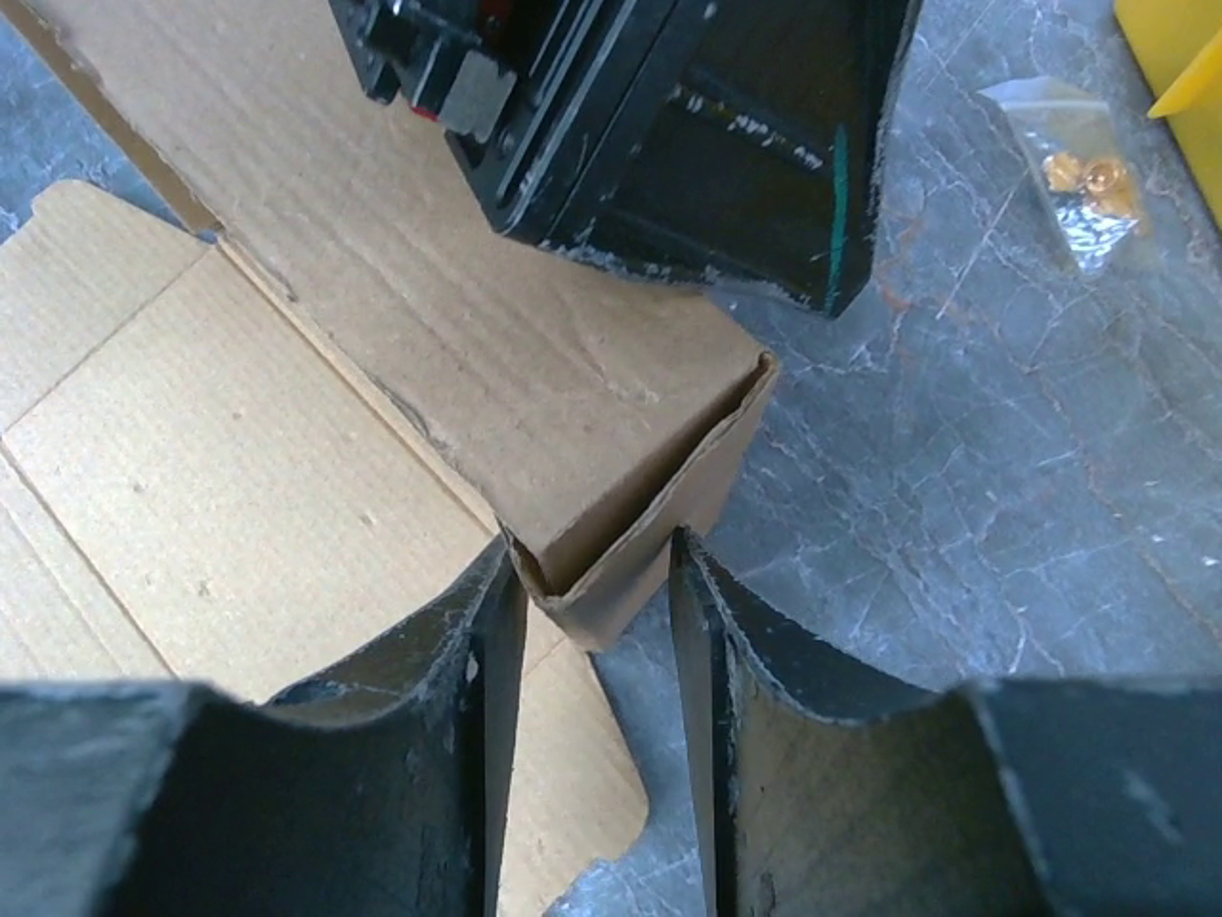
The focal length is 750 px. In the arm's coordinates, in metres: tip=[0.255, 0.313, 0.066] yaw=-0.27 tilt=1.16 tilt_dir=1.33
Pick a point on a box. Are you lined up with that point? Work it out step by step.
Box: at (596, 402)
Spot straight below the gripper: (596, 551)
Gap right in the picture ≈ 0.004 m
Gap up in the picture ≈ 0.016 m
Picture right, in the arm's axes = (cos(yaw), sin(yaw)) = (cos(-0.27), sin(-0.27)) = (0.964, -0.267)
Picture up, in the arm's axes = (-sin(yaw), cos(yaw)) = (0.267, 0.964)
Move = gap right * picture right + gap up * picture up = 0.004 * (0.964, -0.267) + 0.016 * (0.267, 0.964) = (0.008, 0.014) m
Target = tip + move = (0.255, 0.313) + (0.008, 0.014) = (0.263, 0.327) m
Length of the move = sqrt(0.008^2 + 0.014^2) = 0.016 m
Lined up (within 0.02 m)? 0.016 < 0.02, so yes
